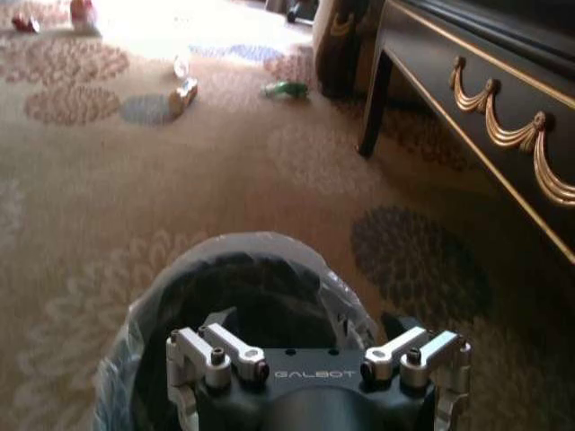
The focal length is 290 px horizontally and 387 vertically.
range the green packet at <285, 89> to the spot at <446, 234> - 885 mm
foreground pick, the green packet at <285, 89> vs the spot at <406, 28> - The spot at <406, 28>
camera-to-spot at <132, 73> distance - 1376 mm
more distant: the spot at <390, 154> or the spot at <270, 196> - The spot at <390, 154>
